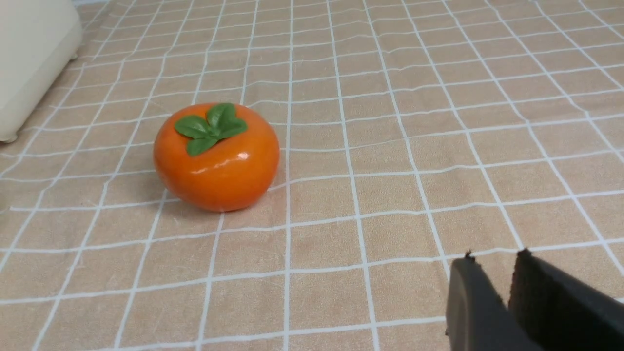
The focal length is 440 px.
Question: What depth would a depth sensor at the camera report for the point at (310, 22) (inches)? Roughly is fine.
Answer: About 22 inches from the camera.

Question: The point at (146, 183): less than 5.8 inches from camera?
Answer: Nope

Question: I want to know how far the point at (310, 22) is from the point at (146, 73). (in inches) Roughly is fine.
Answer: Roughly 8 inches in a straight line.

Question: Estimate the camera's range to the point at (146, 73). (in inches) Roughly is fine.
Answer: Looks like 20 inches.

Question: Based on this photo, what's the distance between the point at (146, 183) and the point at (179, 192) (inches)? Roughly is fine.
Answer: Somewhere around 3 inches.

Question: Looking at this photo, what's the depth of the point at (179, 192) (inches)? Roughly is fine.
Answer: 12 inches from the camera.

Question: the depth at the point at (600, 196) (inches)? Roughly is fine.
Answer: Approximately 12 inches.

Question: What's the distance from my viewpoint to the point at (574, 186) (inches)? Roughly is fine.
Answer: It's about 12 inches away.

